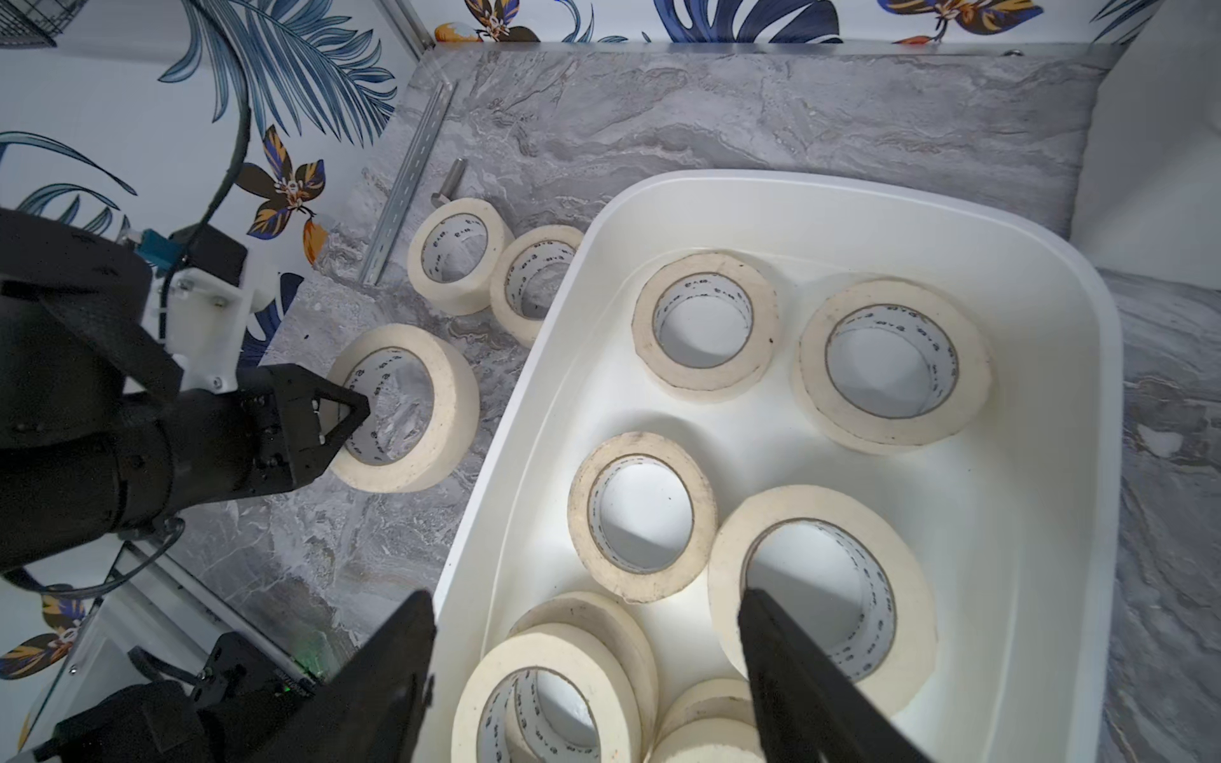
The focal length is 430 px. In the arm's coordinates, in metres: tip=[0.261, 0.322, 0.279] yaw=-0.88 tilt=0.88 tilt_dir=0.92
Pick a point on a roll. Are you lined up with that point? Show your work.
Roll: at (819, 594)
Spot straight below the gripper: (679, 580)
Offset right in the picture ≈ 0.095 m
Offset up in the picture ≈ -0.009 m
Picture right, in the arm's axes = (cos(yaw), sin(yaw)) = (cos(-0.88), sin(-0.88)) = (0.637, -0.771)
Picture up, in the arm's axes = (-sin(yaw), cos(yaw)) = (0.771, 0.637)
Move = offset right × picture right + offset up × picture up = 0.095 × (0.637, -0.771) + (-0.009) × (0.771, 0.637) = (0.054, -0.079) m
Target = tip + move = (0.261, 0.322) + (0.054, -0.079) = (0.315, 0.243) m
Length of the move = √(0.054² + (-0.079)²) = 0.096 m
Lined up (within 0.02 m)? 0.096 ≥ 0.02, so no
